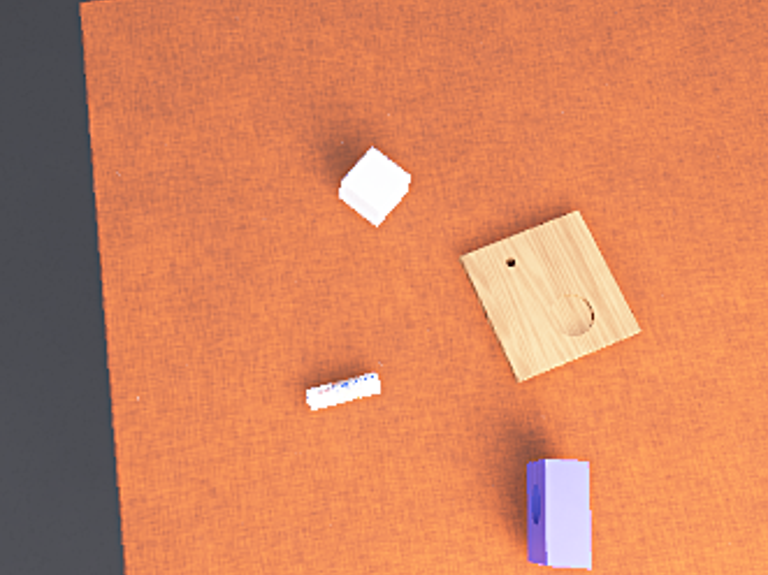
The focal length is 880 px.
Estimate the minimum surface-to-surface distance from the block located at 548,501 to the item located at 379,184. About 19.8 cm
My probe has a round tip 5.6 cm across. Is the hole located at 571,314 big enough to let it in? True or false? False
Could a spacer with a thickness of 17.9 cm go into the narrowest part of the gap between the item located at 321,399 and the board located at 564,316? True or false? False
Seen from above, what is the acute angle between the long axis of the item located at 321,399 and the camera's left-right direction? About 16 degrees
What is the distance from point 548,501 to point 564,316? About 14.0 cm
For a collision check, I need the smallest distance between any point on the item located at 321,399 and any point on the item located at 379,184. About 11.0 cm
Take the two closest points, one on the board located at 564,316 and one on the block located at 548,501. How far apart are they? About 5.5 cm
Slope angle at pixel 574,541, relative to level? About 0 degrees
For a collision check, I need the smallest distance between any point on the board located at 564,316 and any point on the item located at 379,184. About 6.2 cm
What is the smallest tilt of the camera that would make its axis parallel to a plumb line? About 15 degrees
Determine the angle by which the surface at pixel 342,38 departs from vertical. About 90 degrees
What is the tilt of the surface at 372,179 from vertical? About 90 degrees
